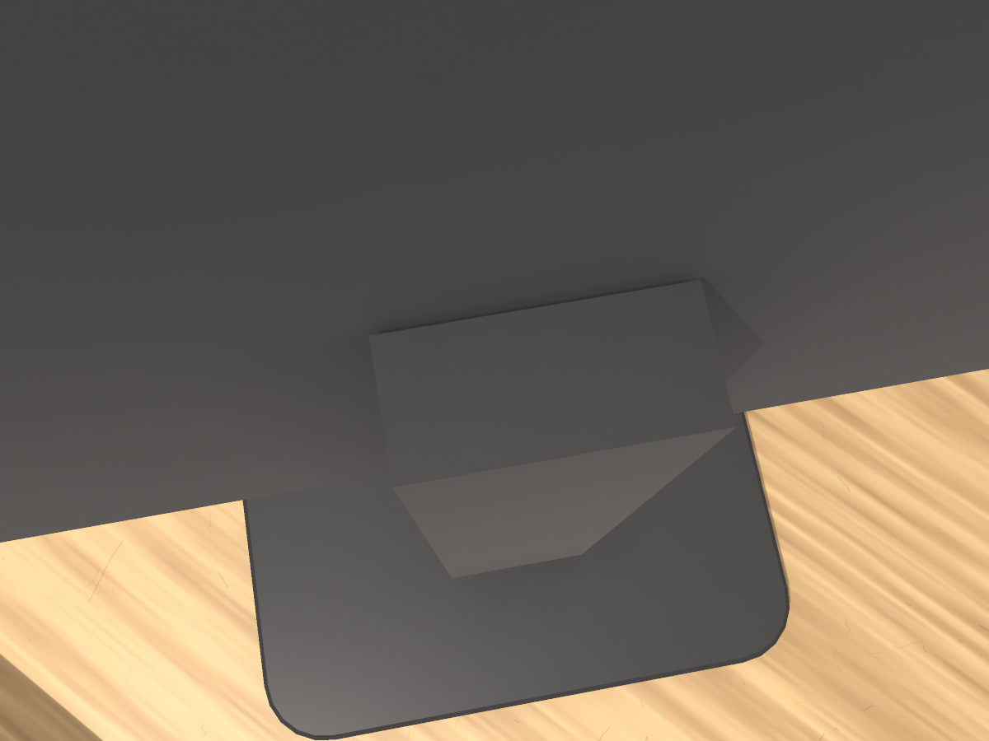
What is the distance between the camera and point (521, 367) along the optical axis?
0.160m

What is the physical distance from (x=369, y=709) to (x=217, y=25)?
36.3 centimetres

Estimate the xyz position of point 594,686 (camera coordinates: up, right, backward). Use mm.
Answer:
(-128, 41, -406)

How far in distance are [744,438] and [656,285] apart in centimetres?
28.0

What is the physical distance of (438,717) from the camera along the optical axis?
1.323 feet

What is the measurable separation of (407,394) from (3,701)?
0.343m

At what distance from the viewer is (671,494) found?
426 mm

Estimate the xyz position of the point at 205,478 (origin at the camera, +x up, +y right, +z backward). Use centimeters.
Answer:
(-2.8, -7.4, -25.8)

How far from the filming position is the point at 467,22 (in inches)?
3.40

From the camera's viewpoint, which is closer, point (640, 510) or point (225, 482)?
point (225, 482)

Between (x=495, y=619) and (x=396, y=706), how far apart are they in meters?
0.053

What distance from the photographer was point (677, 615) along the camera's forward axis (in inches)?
16.26

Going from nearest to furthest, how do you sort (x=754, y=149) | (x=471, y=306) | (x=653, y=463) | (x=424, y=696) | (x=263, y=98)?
(x=263, y=98) < (x=754, y=149) < (x=471, y=306) < (x=653, y=463) < (x=424, y=696)

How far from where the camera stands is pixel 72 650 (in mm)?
418

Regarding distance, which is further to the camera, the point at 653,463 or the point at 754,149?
the point at 653,463

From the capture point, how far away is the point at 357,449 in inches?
10.06

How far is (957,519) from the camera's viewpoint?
434 mm
